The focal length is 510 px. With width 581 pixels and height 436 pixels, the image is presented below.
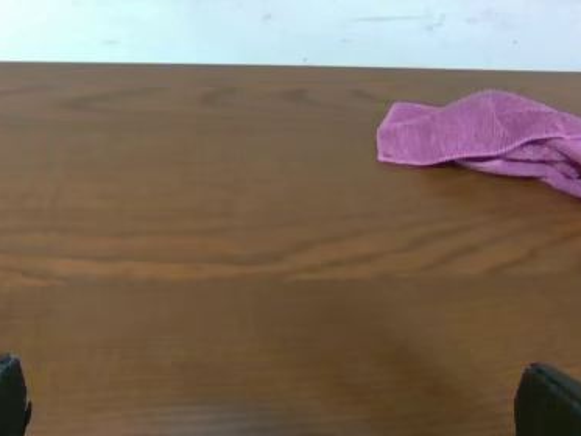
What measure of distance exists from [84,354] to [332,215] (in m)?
0.201

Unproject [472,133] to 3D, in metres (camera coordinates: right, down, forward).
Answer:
(0.154, -0.072, 0.435)

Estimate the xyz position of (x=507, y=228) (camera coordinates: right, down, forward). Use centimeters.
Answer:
(16.6, 0.8, 39.6)

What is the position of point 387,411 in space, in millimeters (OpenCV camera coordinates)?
(51, 102, 268)

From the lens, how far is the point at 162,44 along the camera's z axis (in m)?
0.589

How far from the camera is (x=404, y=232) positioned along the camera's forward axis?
381 mm

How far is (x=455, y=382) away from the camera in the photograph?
28.5cm

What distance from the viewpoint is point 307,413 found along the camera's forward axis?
0.263m

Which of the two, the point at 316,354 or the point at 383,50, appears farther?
the point at 383,50

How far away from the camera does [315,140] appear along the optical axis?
47.3 cm

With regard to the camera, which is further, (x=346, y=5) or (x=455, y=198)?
(x=346, y=5)

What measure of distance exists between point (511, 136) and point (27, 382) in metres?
0.397

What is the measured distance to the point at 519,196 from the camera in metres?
0.428

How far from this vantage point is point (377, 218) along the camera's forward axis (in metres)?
0.391

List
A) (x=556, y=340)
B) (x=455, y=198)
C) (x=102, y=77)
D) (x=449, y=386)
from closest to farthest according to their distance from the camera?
(x=449, y=386)
(x=556, y=340)
(x=455, y=198)
(x=102, y=77)

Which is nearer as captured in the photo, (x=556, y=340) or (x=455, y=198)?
(x=556, y=340)

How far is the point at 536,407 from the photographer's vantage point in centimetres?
9.0

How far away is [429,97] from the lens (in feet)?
1.845

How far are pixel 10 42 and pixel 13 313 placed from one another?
41.2cm

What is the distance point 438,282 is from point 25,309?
263 mm

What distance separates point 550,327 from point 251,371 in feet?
0.621

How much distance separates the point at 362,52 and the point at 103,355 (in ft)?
1.578

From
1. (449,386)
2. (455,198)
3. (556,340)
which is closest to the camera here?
(449,386)
